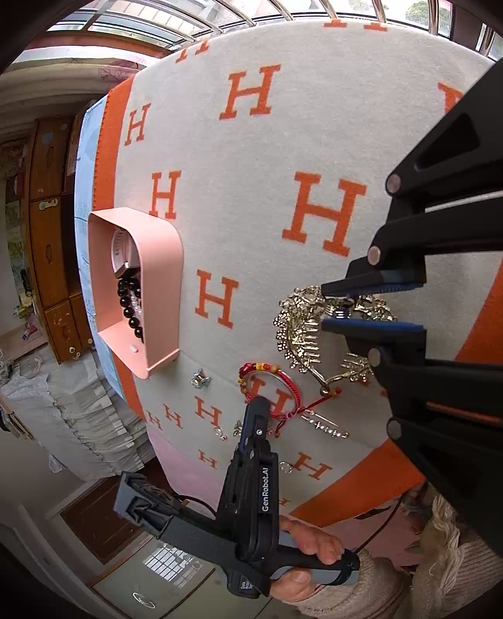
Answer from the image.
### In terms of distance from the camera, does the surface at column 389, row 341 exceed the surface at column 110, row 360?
no

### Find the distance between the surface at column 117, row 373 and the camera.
It's 0.442 m away.

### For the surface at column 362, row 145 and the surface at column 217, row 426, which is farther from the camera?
The surface at column 217, row 426 is the more distant one.

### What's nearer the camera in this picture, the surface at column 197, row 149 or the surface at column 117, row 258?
The surface at column 197, row 149.

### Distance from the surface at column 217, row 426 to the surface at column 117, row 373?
0.311 m or so.

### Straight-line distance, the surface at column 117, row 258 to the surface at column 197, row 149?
Somewhere around 0.161 m.

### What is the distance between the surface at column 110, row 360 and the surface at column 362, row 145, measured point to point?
Looks like 0.561 m.

